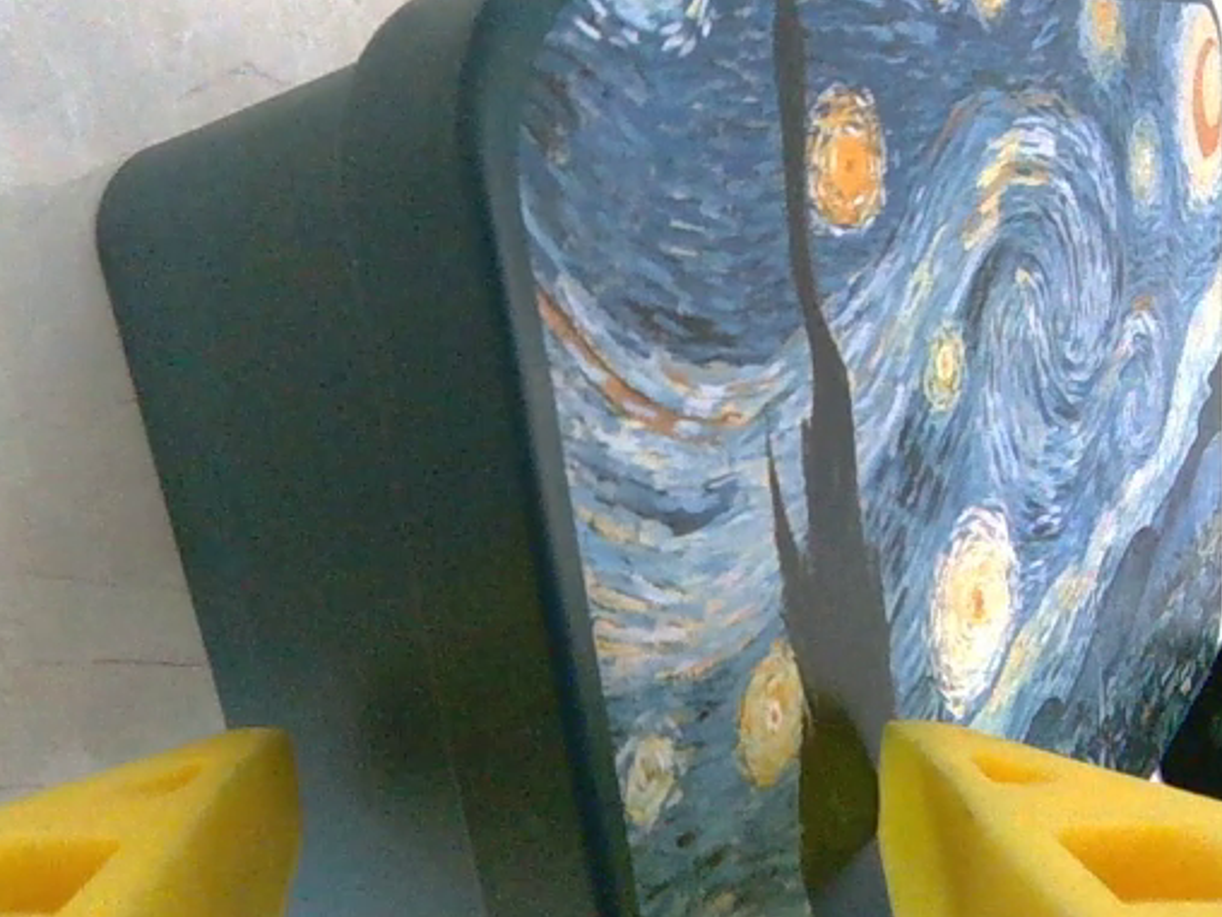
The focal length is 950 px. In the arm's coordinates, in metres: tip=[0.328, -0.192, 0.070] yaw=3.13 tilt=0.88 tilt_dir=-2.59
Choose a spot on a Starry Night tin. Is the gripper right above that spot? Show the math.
Starry Night tin: pixel (876, 318)
Spot straight below the gripper: (581, 777)
Offset right in the picture ≈ 0.015 m
Offset up in the picture ≈ 0.045 m
Picture right, in the arm's axes = (cos(yaw), sin(yaw)) = (cos(3.13), sin(3.13)) = (-1.000, 0.012)
Picture up, in the arm's axes = (-sin(yaw), cos(yaw)) = (-0.012, -1.000)
Move = offset right × picture right + offset up × picture up = 0.015 × (-1.000, 0.012) + 0.045 × (-0.012, -1.000) = (-0.016, -0.045) m
Target = tip + move = (0.328, -0.192) + (-0.016, -0.045) = (0.312, -0.237) m
Length of the move = √((-0.016)² + (-0.045)²) = 0.048 m
Lined up (within 0.02 m)? 0.048 ≥ 0.02, so no
